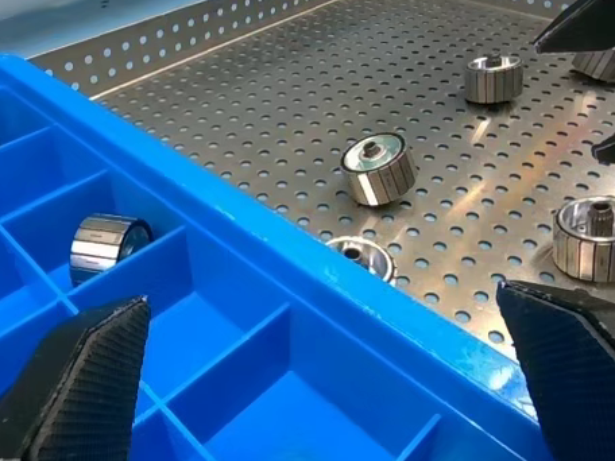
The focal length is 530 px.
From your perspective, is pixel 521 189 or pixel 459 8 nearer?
pixel 521 189

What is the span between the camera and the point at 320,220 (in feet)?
0.913

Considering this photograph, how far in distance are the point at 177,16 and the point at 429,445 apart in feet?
1.255

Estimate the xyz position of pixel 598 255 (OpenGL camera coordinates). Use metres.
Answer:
(0.122, -0.011, -0.232)

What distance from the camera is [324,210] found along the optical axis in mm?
285

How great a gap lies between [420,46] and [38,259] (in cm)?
33.6

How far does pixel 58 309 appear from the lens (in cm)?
16.9

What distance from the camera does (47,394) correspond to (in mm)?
65

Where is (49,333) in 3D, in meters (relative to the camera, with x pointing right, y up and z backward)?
(-0.039, -0.016, -0.078)

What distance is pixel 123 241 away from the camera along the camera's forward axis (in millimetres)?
197

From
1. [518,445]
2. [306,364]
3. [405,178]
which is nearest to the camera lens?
[518,445]

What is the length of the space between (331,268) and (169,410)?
6.0cm

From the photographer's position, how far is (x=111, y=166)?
21.6cm

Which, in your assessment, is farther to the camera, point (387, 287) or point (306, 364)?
point (306, 364)

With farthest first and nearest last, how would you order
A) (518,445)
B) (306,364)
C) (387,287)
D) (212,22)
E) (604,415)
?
(212,22)
(306,364)
(387,287)
(518,445)
(604,415)

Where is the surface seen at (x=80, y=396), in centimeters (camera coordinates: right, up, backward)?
(-3.1, -2.2, -6.9)

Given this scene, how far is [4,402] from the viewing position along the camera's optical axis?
0.064 m

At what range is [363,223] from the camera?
0.910 feet

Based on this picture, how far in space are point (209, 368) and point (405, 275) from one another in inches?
4.80

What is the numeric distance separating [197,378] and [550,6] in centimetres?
47.3

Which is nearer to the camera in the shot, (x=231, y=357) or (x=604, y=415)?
(x=604, y=415)

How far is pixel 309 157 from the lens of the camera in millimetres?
323

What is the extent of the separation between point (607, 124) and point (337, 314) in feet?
0.930
